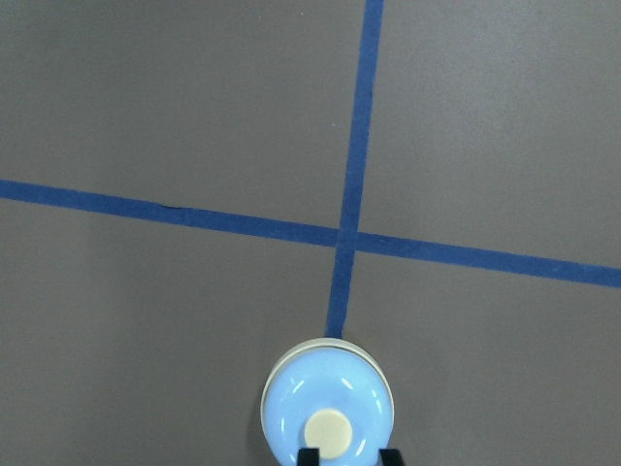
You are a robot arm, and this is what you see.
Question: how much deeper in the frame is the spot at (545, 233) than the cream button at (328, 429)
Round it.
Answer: 5 cm

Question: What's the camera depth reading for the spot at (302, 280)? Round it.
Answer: 23 cm

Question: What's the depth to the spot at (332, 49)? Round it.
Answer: 24 cm

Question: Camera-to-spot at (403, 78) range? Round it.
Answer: 24 cm

